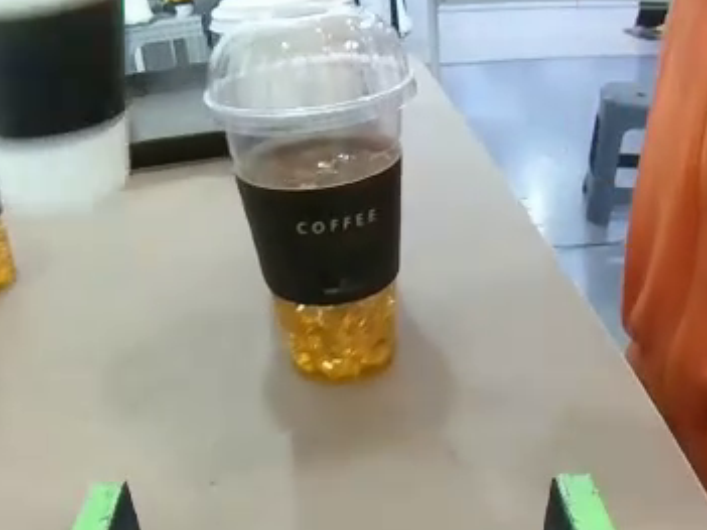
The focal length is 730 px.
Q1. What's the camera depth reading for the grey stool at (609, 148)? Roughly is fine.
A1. 224 centimeters

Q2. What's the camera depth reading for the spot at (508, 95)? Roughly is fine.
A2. 363 centimeters

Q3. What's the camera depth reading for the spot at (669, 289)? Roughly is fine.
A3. 43 centimeters

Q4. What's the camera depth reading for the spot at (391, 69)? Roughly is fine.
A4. 29 centimeters

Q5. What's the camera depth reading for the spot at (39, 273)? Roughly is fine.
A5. 50 centimeters

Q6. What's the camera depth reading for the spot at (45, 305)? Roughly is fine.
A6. 46 centimeters

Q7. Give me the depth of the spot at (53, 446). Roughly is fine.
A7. 34 centimeters

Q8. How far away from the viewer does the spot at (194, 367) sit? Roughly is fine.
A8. 39 centimeters

